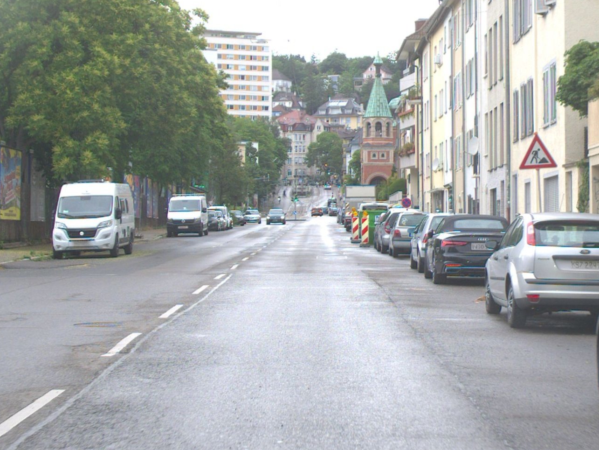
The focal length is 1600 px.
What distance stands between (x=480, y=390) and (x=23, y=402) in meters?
3.80

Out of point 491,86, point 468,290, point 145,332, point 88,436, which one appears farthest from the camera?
point 491,86

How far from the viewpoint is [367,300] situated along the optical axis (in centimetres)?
2523

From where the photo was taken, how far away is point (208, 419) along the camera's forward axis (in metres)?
11.4

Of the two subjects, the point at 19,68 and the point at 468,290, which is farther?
the point at 19,68

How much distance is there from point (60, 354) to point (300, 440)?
6.35 m

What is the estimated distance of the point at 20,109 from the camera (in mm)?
63817

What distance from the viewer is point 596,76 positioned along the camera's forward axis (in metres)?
41.5

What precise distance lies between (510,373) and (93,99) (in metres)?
42.5

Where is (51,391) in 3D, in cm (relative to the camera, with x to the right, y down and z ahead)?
(-200, 133, 1294)

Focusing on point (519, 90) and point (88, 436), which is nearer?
point (88, 436)

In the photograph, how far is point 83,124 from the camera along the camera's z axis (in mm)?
56434

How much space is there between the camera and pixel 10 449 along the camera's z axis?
9.99 m

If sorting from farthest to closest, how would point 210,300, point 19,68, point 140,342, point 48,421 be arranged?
point 19,68 > point 210,300 > point 140,342 > point 48,421

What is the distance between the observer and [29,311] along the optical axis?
74.4ft

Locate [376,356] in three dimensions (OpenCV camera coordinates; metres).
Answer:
(0.78, 1.31, 16.02)

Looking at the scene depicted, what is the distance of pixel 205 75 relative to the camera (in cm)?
6175

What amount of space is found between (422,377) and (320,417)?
2.88 meters

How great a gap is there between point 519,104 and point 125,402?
47186mm

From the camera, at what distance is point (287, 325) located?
19959mm

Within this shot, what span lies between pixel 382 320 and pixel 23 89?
39437 millimetres

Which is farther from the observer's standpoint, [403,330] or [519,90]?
[519,90]

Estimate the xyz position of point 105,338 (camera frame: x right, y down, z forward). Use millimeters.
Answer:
(-2189, 1265, 18082)
